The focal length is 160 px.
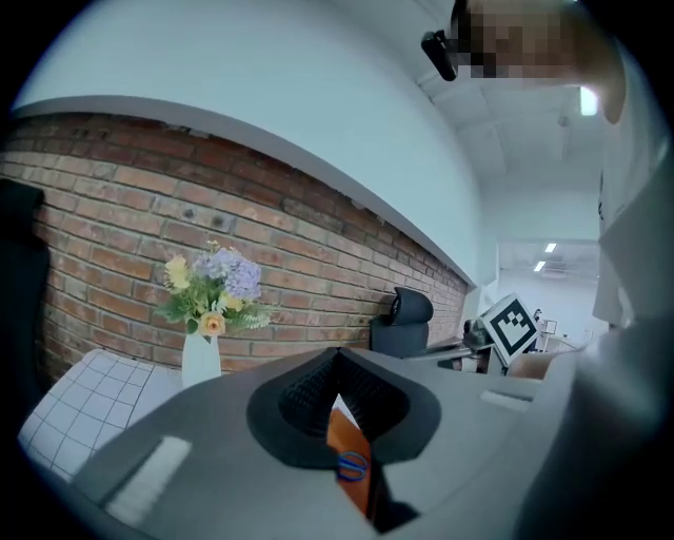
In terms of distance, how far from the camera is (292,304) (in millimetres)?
500

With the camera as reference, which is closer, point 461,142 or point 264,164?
point 264,164

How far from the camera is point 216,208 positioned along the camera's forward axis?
358 millimetres

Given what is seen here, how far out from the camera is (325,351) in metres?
0.099

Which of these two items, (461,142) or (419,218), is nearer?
(419,218)

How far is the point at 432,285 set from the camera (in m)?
1.063

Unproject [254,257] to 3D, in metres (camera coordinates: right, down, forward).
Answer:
(-0.236, -0.033, 0.428)

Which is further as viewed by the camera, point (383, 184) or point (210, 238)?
point (383, 184)

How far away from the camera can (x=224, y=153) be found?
0.346 meters

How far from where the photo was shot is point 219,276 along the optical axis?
0.225 metres

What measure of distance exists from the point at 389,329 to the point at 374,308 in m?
0.126

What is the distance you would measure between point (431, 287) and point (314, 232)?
3.184 feet

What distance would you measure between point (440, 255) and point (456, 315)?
1.151 metres

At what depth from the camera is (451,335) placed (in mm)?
1534

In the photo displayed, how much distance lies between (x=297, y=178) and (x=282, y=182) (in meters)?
0.054

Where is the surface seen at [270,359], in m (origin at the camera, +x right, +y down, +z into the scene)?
(-0.218, 0.297, 0.463)

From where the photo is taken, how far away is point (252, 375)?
63mm

